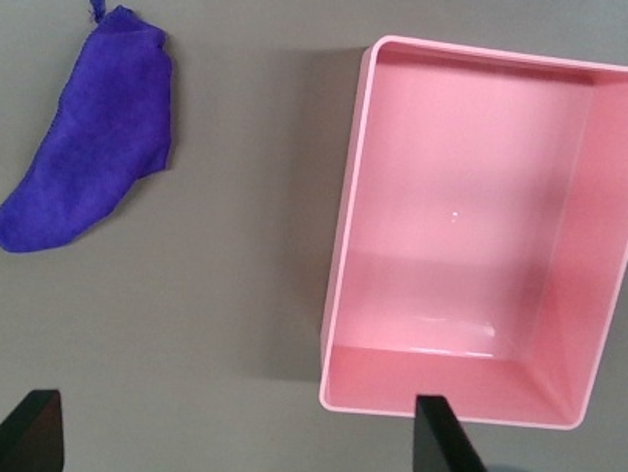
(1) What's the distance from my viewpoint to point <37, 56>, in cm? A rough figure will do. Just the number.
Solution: 51
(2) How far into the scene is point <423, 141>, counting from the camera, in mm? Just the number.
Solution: 566
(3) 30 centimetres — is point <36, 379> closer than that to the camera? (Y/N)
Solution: N
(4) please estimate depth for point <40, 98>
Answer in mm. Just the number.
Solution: 526
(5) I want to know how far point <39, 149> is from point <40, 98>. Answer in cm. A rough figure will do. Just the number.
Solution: 5
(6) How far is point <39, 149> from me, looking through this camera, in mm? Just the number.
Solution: 516
